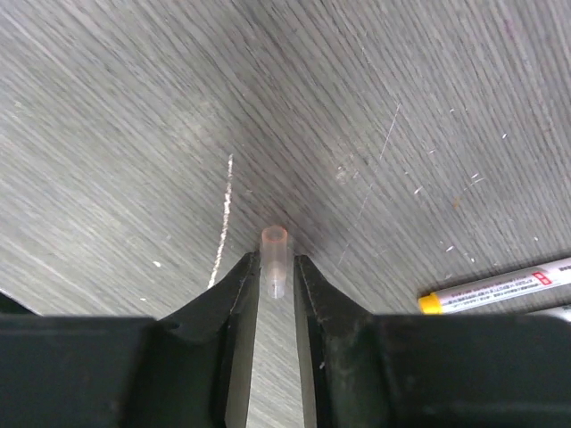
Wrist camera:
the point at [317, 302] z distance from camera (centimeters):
8.9
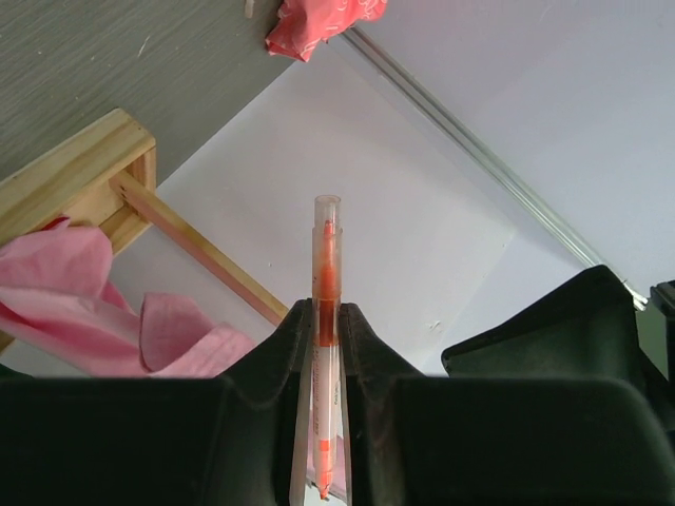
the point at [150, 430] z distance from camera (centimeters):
3.1
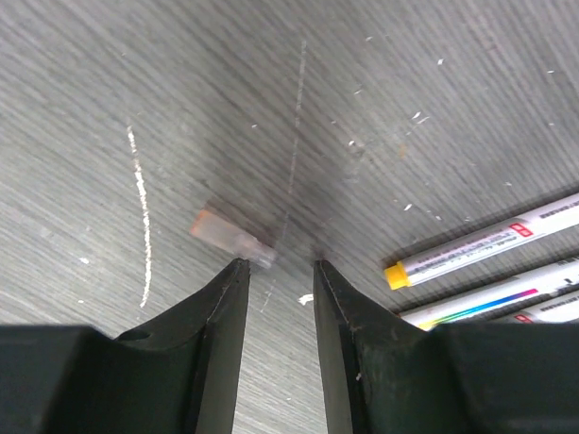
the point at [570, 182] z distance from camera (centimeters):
13.6
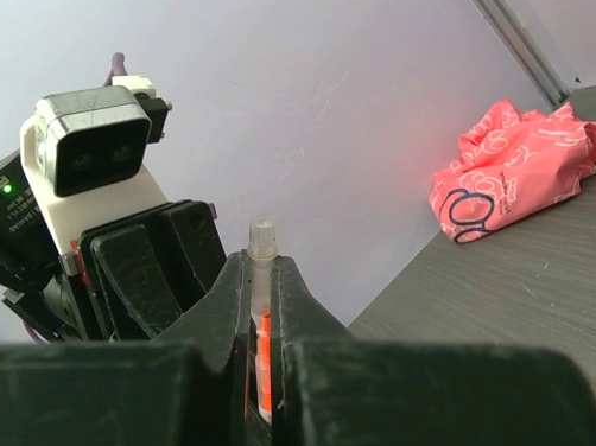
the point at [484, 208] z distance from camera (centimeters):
68.9
